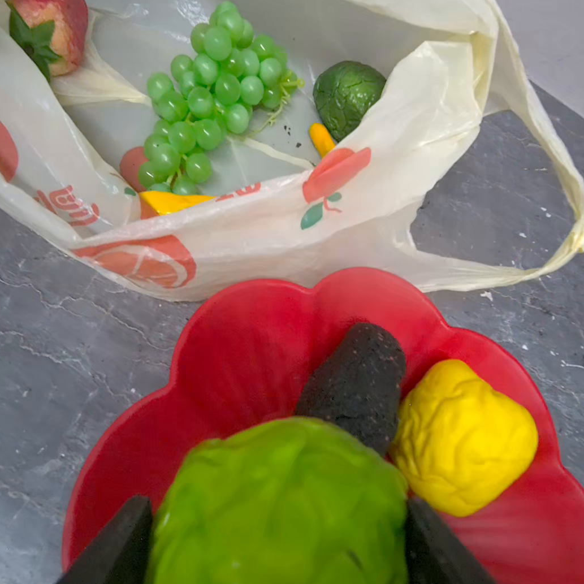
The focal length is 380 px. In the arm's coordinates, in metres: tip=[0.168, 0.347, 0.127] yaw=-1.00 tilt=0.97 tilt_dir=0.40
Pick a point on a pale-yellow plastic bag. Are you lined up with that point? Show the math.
Pale-yellow plastic bag: pixel (242, 234)
Where the gripper would land if lowered straight down: (220, 512)
Offset right in the picture ≈ -0.006 m (measured parallel to the ground, though from here the point appears right of the landing spot)
Offset up in the picture ≈ 0.111 m
Picture right, in the arm's axes = (cos(yaw), sin(yaw)) = (cos(-1.00), sin(-1.00)) = (0.540, -0.841)
Picture up, in the arm's axes = (-sin(yaw), cos(yaw)) = (0.841, 0.540)
Move = offset right * picture right + offset up * picture up = -0.006 * (0.540, -0.841) + 0.111 * (0.841, 0.540) = (0.090, 0.065) m
New position = tip + move = (0.168, 0.347) + (0.090, 0.065) = (0.258, 0.412) m
Distance to move = sqrt(0.090^2 + 0.065^2) = 0.111 m
Lined up (within 0.02 m)? 0.111 >= 0.02, so no
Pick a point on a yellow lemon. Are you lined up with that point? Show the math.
Yellow lemon: pixel (462, 436)
Where the gripper would land if lowered straight down: (220, 512)
Offset right in the picture ≈ 0.104 m
Offset up in the picture ≈ 0.028 m
Picture right, in the arm's axes = (cos(yaw), sin(yaw)) = (cos(-1.00), sin(-1.00)) = (0.540, -0.841)
Picture up, in the arm's axes = (-sin(yaw), cos(yaw)) = (0.841, 0.540)
Move = offset right * picture right + offset up * picture up = 0.104 * (0.540, -0.841) + 0.028 * (0.841, 0.540) = (0.080, -0.072) m
New position = tip + move = (0.168, 0.347) + (0.080, -0.072) = (0.248, 0.275) m
Distance to move = sqrt(0.080^2 + (-0.072)^2) = 0.108 m
Lined up (within 0.02 m)? 0.108 >= 0.02, so no
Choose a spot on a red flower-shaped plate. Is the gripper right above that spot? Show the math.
Red flower-shaped plate: pixel (249, 346)
Where the gripper would land if lowered straight down: (220, 512)
Offset right in the picture ≈ 0.007 m
Offset up in the picture ≈ 0.076 m
Picture right, in the arm's axes = (cos(yaw), sin(yaw)) = (cos(-1.00), sin(-1.00)) = (0.540, -0.841)
Picture up, in the arm's axes = (-sin(yaw), cos(yaw)) = (0.841, 0.540)
Move = offset right * picture right + offset up * picture up = 0.007 * (0.540, -0.841) + 0.076 * (0.841, 0.540) = (0.068, 0.035) m
New position = tip + move = (0.168, 0.347) + (0.068, 0.035) = (0.236, 0.382) m
Distance to move = sqrt(0.068^2 + 0.035^2) = 0.076 m
Lined up (within 0.02 m)? 0.076 >= 0.02, so no
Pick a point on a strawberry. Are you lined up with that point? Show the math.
Strawberry: pixel (51, 22)
Where the gripper would land if lowered straight down: (220, 512)
Offset right in the picture ≈ -0.128 m
Offset up in the picture ≈ 0.254 m
Picture right, in the arm's axes = (cos(yaw), sin(yaw)) = (cos(-1.00), sin(-1.00)) = (0.540, -0.841)
Picture up, in the arm's axes = (-sin(yaw), cos(yaw)) = (0.841, 0.540)
Move = offset right * picture right + offset up * picture up = -0.128 * (0.540, -0.841) + 0.254 * (0.841, 0.540) = (0.144, 0.245) m
New position = tip + move = (0.168, 0.347) + (0.144, 0.245) = (0.312, 0.592) m
Distance to move = sqrt(0.144^2 + 0.245^2) = 0.284 m
Lined up (within 0.02 m)? 0.284 >= 0.02, so no
